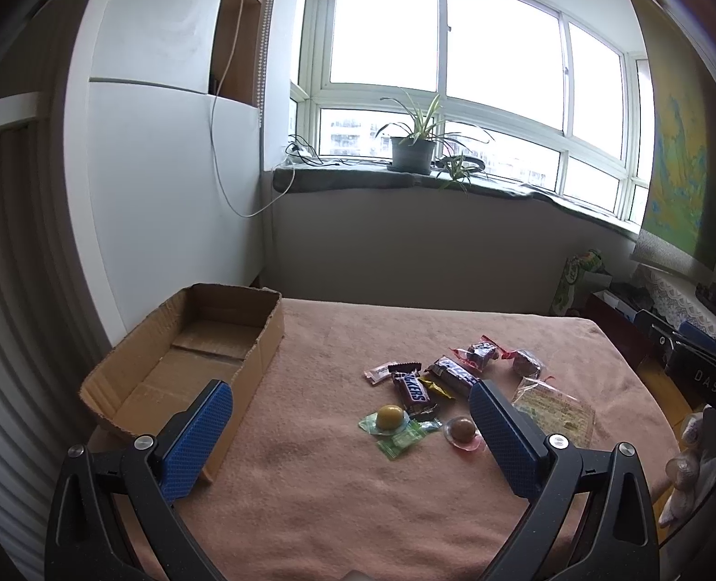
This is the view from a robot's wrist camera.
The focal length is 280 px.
Please compare the surface at x=410, y=345 and the surface at x=395, y=73 and say which is nearer to the camera. surface at x=410, y=345
What's the z-distance of the surface at x=353, y=175 from the camera (centimeters)? Digits only. 78.1
How far apart, point to point, are the surface at x=336, y=255 and the surface at x=518, y=134 (centimeters)? Digits only. 138.2
Estimate how far the surface at x=395, y=73 lies from the surface at x=353, y=175 in the physical scene. Use centimeters. Digits only. 99.7
Is the surface at x=518, y=134 more remote from the camera than the surface at x=458, y=244? Answer yes or no. Yes
How distant is the surface at x=458, y=244 from the surface at x=439, y=452 (centimeters)? Digits only. 73.5
